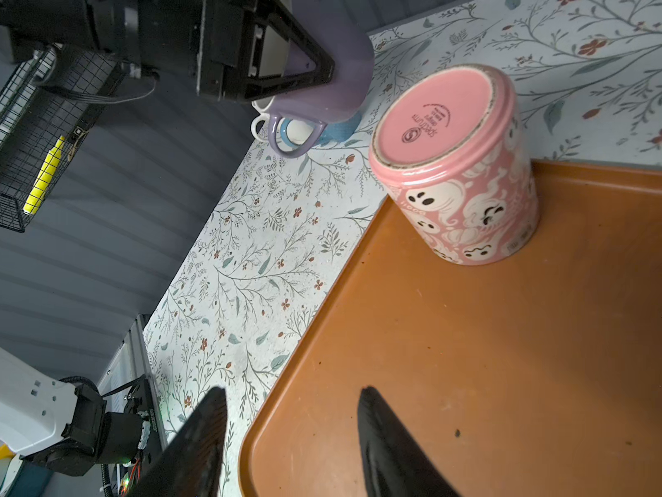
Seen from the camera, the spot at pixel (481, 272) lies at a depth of 24.3 cm.
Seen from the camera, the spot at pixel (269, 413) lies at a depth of 30.0 cm.
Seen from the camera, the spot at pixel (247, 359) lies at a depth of 36.0 cm.
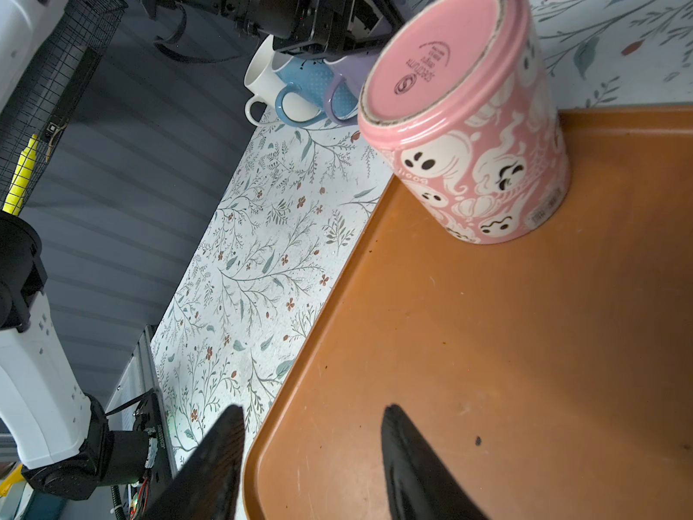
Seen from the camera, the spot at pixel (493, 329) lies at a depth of 19.7 cm.
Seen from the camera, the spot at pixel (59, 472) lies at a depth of 30.6 cm.
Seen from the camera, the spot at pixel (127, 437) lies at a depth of 38.7 cm.
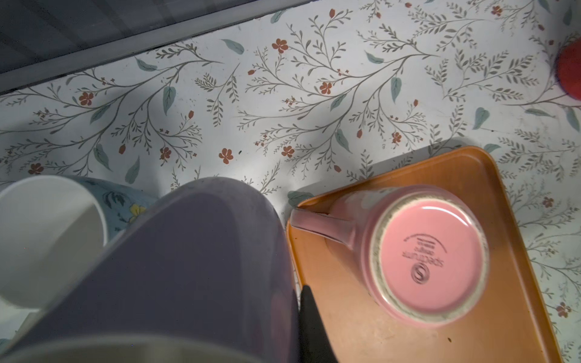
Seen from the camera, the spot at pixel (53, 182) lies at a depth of 13.8 cm.
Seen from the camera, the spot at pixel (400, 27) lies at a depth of 26.8 cm.
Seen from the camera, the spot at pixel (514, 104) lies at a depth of 27.0 cm.
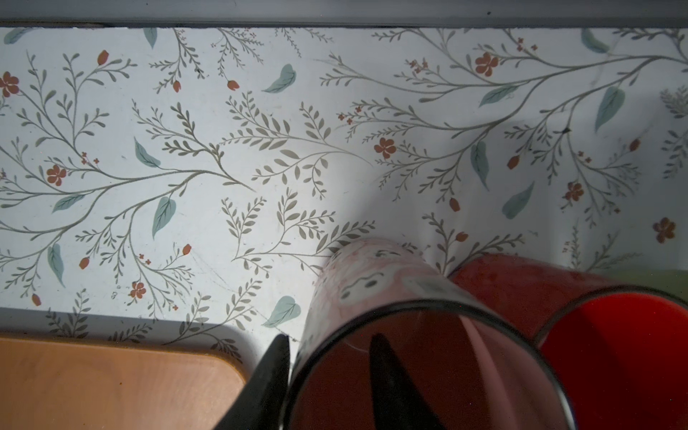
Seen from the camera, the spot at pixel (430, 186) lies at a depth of 18.2 cm.
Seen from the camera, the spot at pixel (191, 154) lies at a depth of 18.7 cm.
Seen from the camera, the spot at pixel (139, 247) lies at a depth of 19.1 cm.
